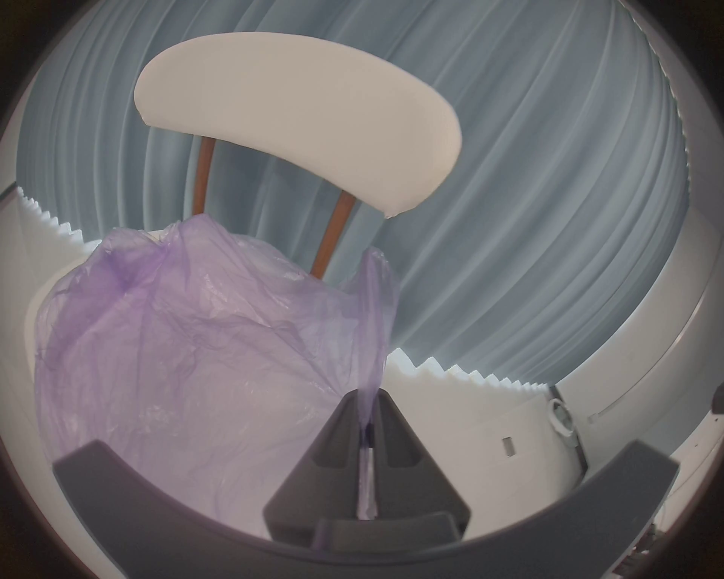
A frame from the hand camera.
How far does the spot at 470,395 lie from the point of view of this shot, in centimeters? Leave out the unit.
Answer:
93.7
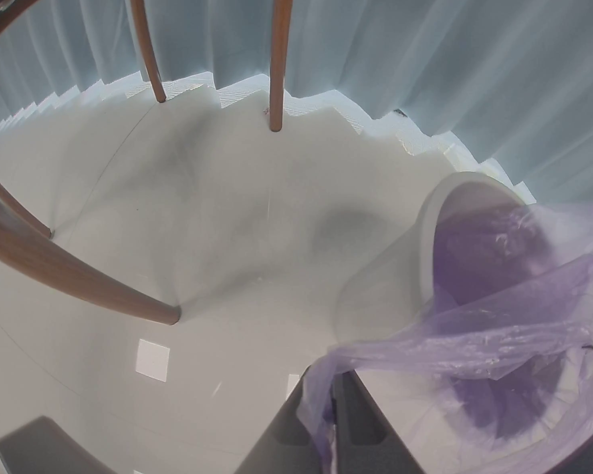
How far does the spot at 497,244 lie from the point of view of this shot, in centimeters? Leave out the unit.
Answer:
17.2
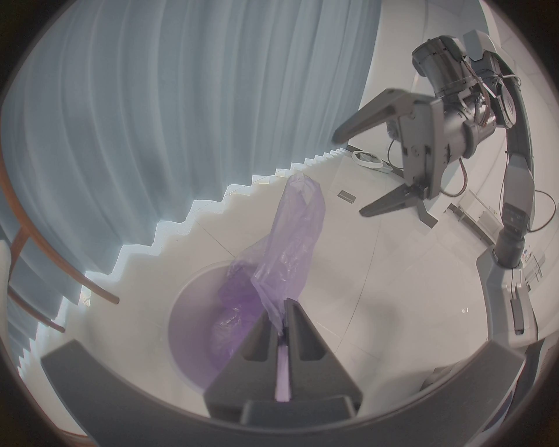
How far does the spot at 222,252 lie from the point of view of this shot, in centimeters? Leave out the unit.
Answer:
54.1
